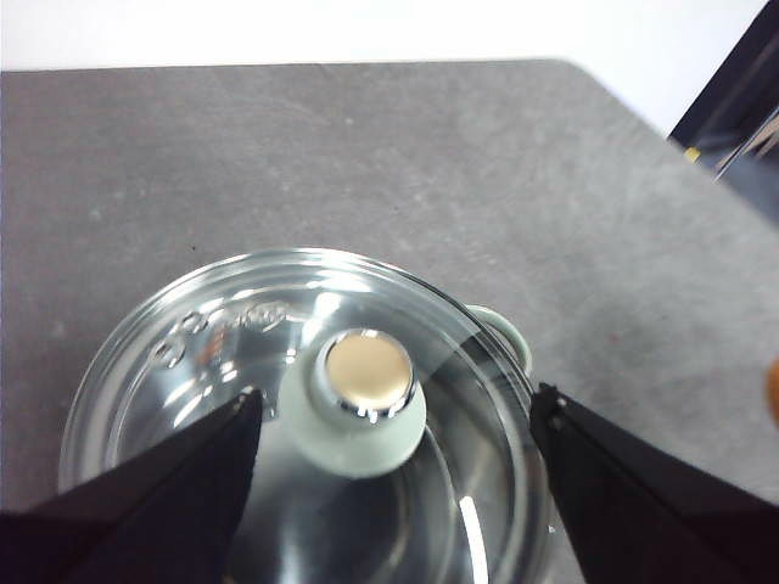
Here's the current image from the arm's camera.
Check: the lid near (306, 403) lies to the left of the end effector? Yes.
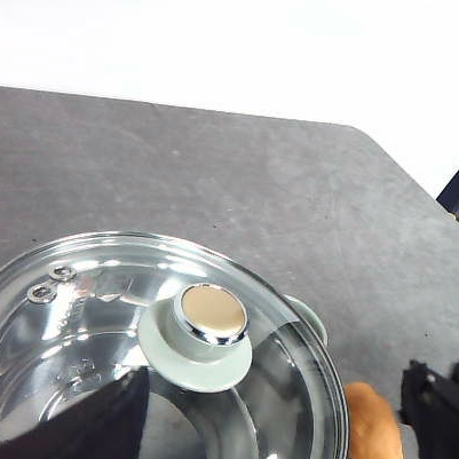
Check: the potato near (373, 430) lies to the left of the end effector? No.
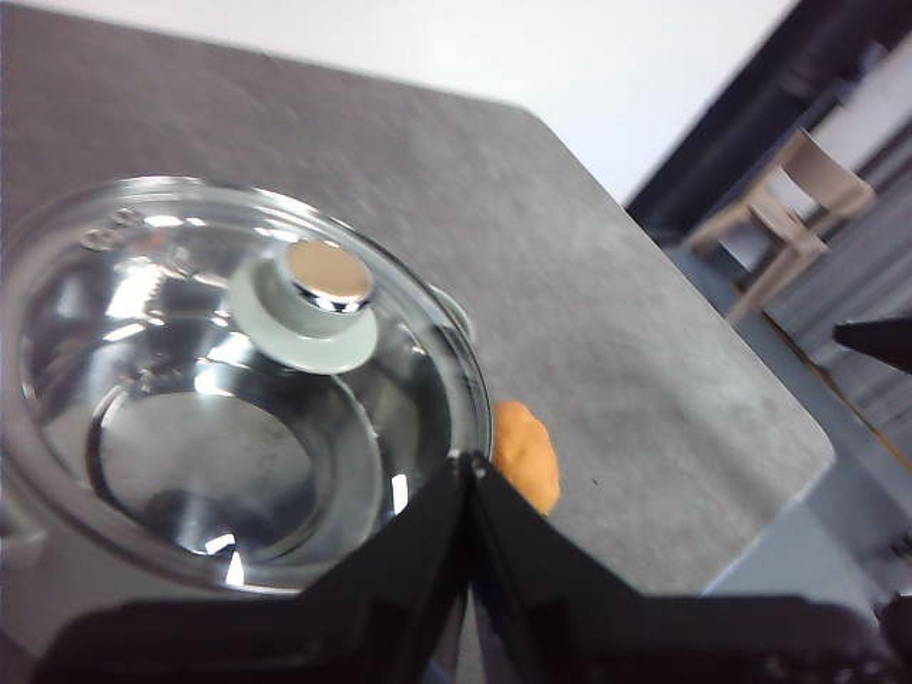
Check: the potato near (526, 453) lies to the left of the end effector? No.
